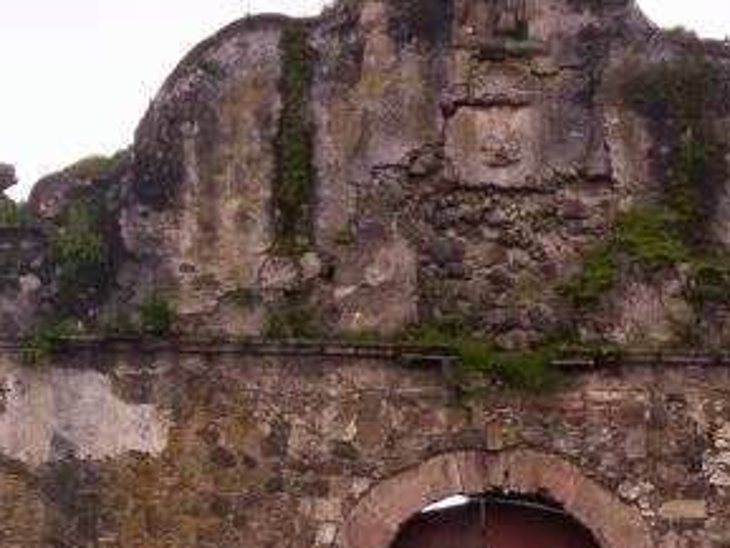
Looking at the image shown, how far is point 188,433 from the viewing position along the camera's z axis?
12.5m

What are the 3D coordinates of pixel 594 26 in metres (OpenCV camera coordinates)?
(1.72, -1.85, 13.28)

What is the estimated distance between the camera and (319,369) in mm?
12573

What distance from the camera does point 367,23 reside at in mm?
13116

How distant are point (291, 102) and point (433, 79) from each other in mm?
1051

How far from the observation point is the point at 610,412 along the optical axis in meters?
12.7

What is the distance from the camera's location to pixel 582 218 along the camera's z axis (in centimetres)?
1305

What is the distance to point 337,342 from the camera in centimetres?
1254

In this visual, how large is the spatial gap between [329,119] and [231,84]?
29.6 inches

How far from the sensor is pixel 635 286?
12.9 meters

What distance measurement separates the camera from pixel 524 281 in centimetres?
1294

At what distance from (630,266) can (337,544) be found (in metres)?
2.96

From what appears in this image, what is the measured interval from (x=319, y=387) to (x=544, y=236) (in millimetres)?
2021

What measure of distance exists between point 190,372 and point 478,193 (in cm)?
247

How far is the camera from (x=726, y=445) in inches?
501

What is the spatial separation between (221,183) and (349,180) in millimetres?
924

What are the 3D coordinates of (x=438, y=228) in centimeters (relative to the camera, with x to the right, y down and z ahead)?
(54, -33, 1293)

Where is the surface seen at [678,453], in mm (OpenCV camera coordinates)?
(2269, 1297, 12684)
